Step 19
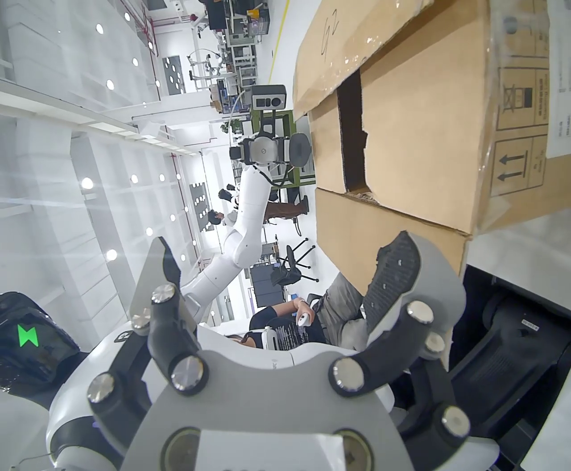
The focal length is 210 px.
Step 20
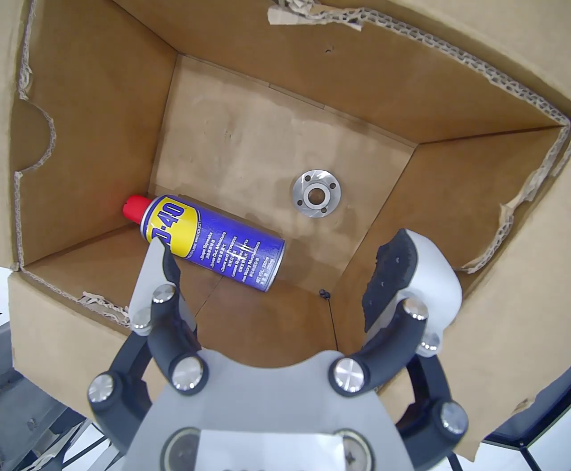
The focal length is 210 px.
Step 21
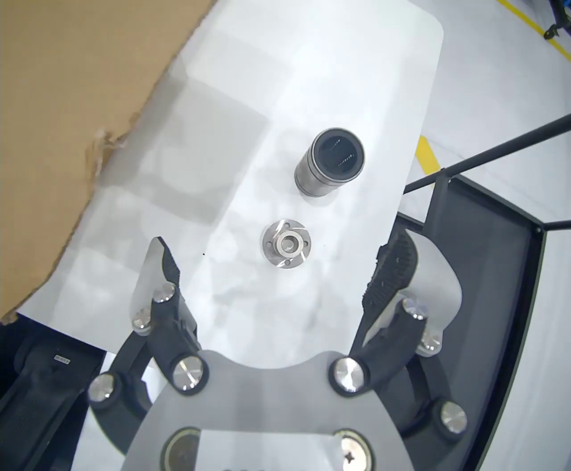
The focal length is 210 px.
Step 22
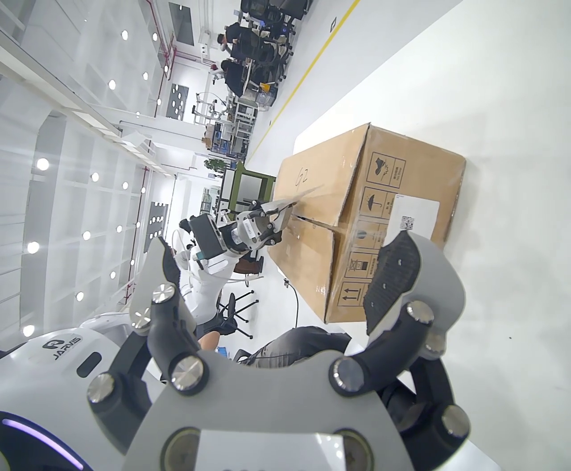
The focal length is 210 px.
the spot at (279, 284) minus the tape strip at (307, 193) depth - 91.4 in.
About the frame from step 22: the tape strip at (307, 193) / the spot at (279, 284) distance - 96.6 in.
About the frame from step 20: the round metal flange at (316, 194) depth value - 9.9 in.
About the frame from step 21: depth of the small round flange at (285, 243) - 9.7 in.
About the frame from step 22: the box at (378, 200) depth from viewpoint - 10.0 in.
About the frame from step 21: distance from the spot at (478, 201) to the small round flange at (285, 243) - 23.8 in.
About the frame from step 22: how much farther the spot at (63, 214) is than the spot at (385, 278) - 158.4 in.
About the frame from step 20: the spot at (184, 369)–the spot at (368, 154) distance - 10.1 in.
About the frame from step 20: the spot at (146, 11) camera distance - 5.8 in.
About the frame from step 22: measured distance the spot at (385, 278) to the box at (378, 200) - 7.5 in.
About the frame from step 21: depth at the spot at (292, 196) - 10.1 in.
